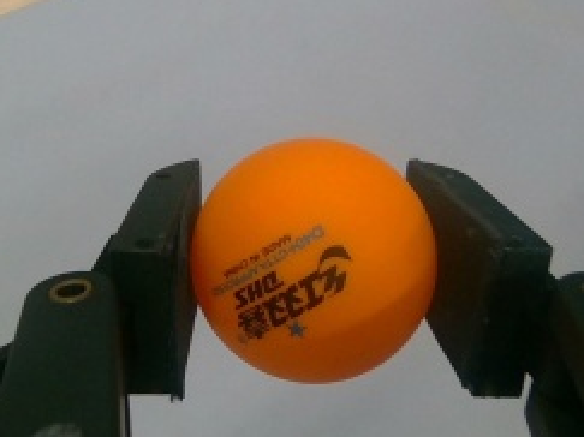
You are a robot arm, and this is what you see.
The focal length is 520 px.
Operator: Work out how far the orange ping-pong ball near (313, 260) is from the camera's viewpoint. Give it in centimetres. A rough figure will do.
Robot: 8 cm
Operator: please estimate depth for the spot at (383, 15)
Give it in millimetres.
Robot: 347 mm
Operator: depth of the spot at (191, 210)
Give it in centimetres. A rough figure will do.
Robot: 9 cm
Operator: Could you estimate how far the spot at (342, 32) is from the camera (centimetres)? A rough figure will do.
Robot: 33 cm
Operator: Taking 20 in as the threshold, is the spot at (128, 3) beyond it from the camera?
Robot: nope
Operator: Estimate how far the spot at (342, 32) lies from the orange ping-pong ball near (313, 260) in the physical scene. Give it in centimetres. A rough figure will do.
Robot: 28 cm
